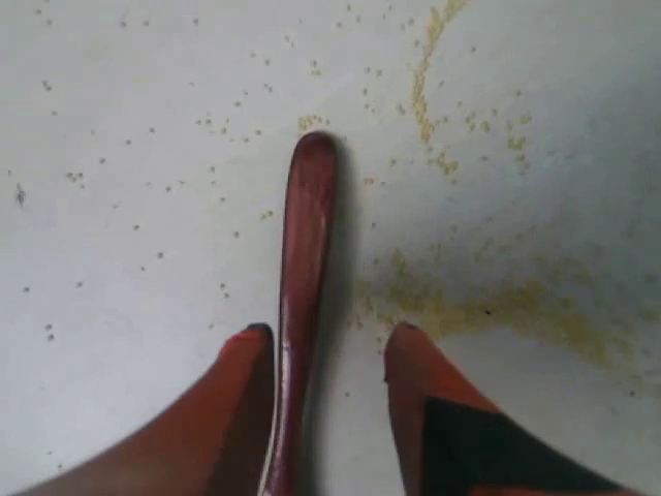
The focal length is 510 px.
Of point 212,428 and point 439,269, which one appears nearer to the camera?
point 212,428

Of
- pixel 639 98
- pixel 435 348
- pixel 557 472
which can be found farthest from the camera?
pixel 639 98

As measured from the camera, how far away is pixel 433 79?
0.149 m

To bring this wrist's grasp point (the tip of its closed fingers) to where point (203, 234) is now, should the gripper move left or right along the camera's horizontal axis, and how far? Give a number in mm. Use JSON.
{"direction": "left", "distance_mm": 40}

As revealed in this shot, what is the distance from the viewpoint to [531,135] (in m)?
0.147

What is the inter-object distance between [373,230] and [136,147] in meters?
0.078

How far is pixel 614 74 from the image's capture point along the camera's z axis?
14.4 centimetres

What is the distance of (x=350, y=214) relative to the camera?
15.2cm

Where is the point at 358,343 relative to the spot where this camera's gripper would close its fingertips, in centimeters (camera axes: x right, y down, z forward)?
(0.7, 0.3, 3.3)

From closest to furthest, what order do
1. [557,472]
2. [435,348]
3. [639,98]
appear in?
[557,472]
[435,348]
[639,98]

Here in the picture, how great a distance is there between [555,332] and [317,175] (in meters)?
0.081

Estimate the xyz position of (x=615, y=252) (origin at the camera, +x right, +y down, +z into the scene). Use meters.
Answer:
(0.080, 0.008, 0.145)

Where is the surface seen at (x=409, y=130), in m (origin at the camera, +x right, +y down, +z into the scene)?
(0.024, -0.028, 0.150)

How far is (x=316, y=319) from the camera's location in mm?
148

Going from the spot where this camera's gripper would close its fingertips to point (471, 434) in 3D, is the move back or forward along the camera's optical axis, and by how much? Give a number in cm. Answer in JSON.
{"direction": "back", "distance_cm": 4.5}

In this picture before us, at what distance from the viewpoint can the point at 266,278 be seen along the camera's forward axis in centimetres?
15.5

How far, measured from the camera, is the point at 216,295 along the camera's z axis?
15.6cm

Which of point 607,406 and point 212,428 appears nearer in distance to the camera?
point 212,428

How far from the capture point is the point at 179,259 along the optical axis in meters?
0.158

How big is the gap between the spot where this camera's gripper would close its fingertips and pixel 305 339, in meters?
0.028

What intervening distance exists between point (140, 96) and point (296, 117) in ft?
0.161

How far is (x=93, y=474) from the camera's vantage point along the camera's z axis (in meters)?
0.061

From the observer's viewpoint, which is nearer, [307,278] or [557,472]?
[557,472]

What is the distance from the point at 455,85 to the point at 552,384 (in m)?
0.090

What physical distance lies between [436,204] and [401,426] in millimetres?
66

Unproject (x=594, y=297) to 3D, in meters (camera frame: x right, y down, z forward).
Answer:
(0.075, 0.020, 0.145)

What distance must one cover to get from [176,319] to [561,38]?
0.460ft
